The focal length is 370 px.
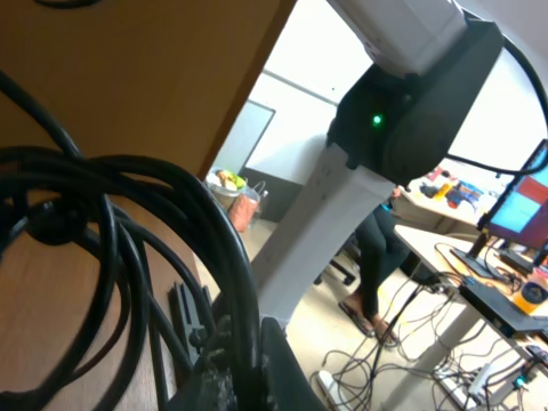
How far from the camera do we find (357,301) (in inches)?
98.03

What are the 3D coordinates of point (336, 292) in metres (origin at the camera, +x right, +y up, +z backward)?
(0.443, -0.627, -2.685)

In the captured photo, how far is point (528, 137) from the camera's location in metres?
3.29

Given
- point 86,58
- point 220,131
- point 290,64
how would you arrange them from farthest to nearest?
point 290,64 > point 220,131 > point 86,58

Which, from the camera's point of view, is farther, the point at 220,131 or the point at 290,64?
the point at 290,64

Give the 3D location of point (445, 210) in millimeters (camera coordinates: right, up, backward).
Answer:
(1386, -42, -3062)

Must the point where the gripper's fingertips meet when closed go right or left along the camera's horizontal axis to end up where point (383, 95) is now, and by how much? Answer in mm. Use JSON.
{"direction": "right", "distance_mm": 98}

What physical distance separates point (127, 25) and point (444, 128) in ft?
2.05

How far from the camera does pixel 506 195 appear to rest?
1.28 m

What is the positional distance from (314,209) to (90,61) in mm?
594

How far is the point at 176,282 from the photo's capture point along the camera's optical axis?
0.61 meters

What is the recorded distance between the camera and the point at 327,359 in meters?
2.02

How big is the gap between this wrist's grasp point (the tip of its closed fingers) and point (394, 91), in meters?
0.27

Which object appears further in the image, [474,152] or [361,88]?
[474,152]

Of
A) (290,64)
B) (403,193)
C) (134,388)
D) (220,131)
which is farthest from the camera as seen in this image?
(403,193)

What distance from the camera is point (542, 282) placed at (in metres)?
1.27

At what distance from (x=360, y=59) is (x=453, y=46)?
2525mm

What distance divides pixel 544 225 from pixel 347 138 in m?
1.51

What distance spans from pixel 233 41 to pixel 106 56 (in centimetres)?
25.5

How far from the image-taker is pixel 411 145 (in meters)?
0.32

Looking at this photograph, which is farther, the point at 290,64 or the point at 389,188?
the point at 290,64

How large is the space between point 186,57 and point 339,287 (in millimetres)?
2308

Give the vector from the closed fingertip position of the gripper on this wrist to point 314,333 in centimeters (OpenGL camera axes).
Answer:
(23.8, -71.0, -206.2)

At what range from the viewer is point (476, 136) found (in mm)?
3137

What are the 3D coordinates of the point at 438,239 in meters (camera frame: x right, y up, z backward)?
(0.727, -0.149, -1.671)

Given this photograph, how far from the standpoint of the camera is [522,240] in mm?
1475

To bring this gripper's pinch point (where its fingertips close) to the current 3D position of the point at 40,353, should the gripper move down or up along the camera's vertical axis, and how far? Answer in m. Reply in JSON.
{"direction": "down", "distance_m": 0.140}
